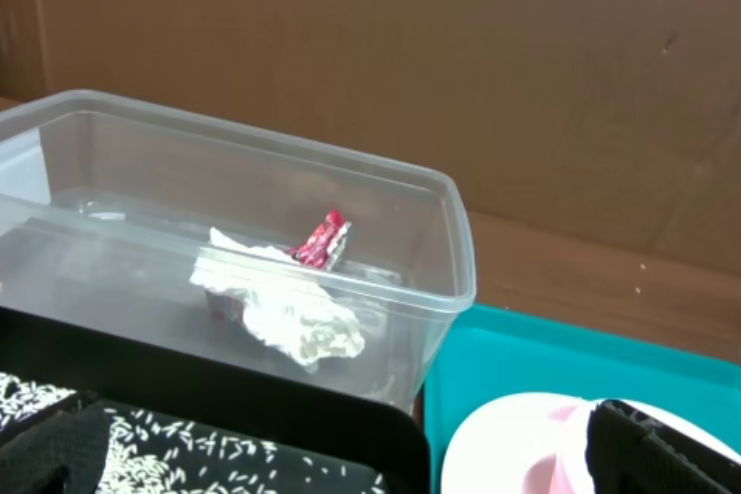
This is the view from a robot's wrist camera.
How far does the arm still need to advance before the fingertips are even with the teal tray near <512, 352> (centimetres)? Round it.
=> 25
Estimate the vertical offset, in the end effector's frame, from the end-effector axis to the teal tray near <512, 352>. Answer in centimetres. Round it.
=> down by 18
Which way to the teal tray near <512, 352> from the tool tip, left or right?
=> right
